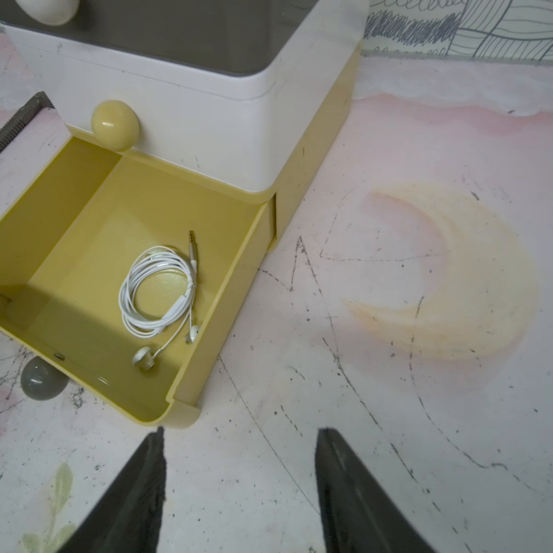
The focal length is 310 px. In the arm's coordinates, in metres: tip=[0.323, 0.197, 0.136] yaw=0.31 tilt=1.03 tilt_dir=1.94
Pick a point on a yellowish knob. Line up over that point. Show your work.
Yellowish knob: pixel (114, 120)
Spot straight below the gripper: (260, 464)
Offset right in the picture ≈ -0.078 m
Offset up in the picture ≈ 0.164 m
Picture right, in the arm's axes = (cos(yaw), sin(yaw)) = (cos(0.31), sin(0.31)) = (0.952, 0.305)
Picture up, in the arm's axes = (-sin(yaw), cos(yaw)) = (-0.305, 0.952)
Move = offset right × picture right + offset up × picture up = -0.078 × (0.952, 0.305) + 0.164 × (-0.305, 0.952) = (-0.124, 0.132) m
New position = tip + move = (0.323, 0.197) + (-0.124, 0.132) = (0.199, 0.329) m
Length of the move = √((-0.124)² + 0.132²) = 0.181 m
Lined up already (within 0.02 m)? 0.181 ≥ 0.02, so no
